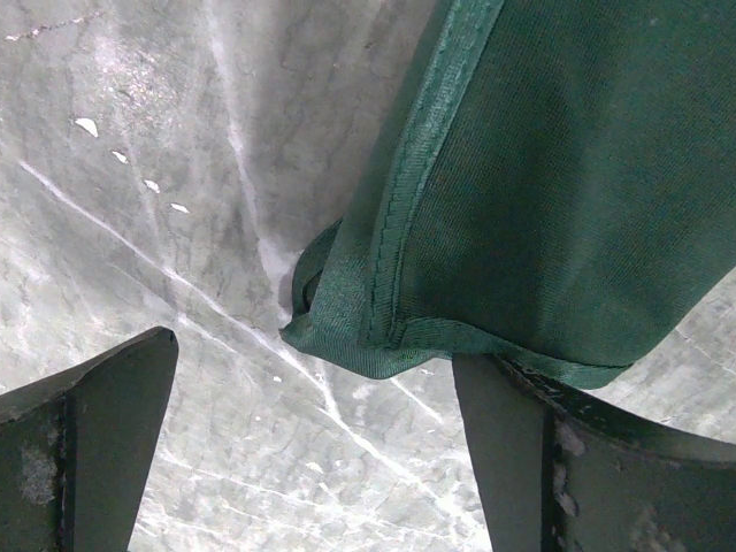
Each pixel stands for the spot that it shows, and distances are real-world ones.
distance from pixel [301, 82] to pixel [340, 321] is roughly 5.6 centimetres
distance from pixel [89, 444] to pixel [73, 245] is roughly 7.1 centimetres
distance from pixel [374, 328] to pixel [100, 408] is roughly 6.0 centimetres
Pixel [301, 82] sits 11.3 centimetres from the camera.
Pixel [374, 328] appears at a camera distance of 11.2 centimetres.
As far as I can tell, pixel [340, 321] is 11.7 centimetres from the camera.
In this image, the depth of pixel [477, 296] is roughly 11.2 centimetres.
Seen from the camera, pixel [89, 444] lies at a depth of 9.3 centimetres.
